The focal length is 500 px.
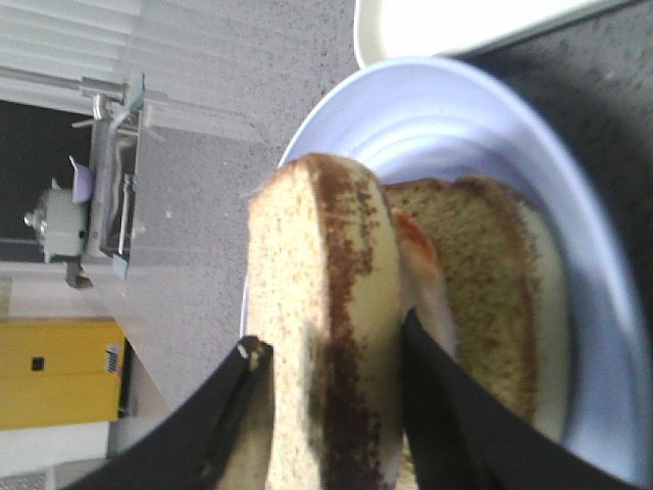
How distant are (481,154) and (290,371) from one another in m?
0.095

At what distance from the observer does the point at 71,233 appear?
171.1cm

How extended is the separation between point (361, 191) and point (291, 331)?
0.038m

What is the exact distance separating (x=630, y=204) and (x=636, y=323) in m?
0.037

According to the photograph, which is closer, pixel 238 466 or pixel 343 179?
pixel 238 466

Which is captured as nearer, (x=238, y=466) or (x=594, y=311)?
(x=238, y=466)

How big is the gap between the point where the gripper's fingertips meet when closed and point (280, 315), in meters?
0.022

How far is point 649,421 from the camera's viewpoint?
11.0cm

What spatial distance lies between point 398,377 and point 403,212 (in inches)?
2.94

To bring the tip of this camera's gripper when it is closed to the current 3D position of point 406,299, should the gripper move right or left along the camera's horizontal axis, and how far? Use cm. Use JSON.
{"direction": "right", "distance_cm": 2.1}

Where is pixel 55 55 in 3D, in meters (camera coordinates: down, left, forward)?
(-0.454, 0.686, 1.299)

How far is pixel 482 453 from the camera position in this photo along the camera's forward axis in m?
0.068

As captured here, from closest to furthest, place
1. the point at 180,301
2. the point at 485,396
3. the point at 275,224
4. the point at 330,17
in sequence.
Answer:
the point at 485,396, the point at 275,224, the point at 330,17, the point at 180,301

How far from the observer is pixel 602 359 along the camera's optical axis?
126 mm

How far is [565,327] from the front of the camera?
0.427 ft

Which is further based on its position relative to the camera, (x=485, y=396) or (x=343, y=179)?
(x=343, y=179)

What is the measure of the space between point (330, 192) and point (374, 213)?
11mm

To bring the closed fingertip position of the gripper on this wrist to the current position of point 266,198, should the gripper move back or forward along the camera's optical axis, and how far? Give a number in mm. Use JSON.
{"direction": "forward", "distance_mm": 30}

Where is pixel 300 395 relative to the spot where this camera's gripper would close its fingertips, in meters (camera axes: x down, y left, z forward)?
(0.004, 0.008, -0.005)

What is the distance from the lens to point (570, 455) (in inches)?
2.63

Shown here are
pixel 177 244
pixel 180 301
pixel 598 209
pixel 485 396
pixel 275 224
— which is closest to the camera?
pixel 485 396

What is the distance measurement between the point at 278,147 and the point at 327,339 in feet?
0.853

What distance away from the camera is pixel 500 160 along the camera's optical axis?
153 mm

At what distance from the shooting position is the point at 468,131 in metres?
0.163

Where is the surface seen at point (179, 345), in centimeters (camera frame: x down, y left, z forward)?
(11.9, 15.2, 53.3)

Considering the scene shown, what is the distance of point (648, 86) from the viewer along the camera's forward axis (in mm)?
133

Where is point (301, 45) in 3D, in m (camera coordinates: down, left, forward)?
(-0.122, 0.014, 0.328)
